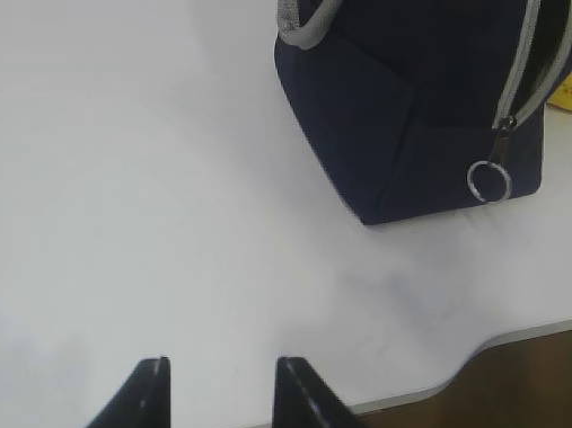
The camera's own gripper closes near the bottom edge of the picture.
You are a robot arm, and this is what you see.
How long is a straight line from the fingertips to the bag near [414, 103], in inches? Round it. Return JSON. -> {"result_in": 10}
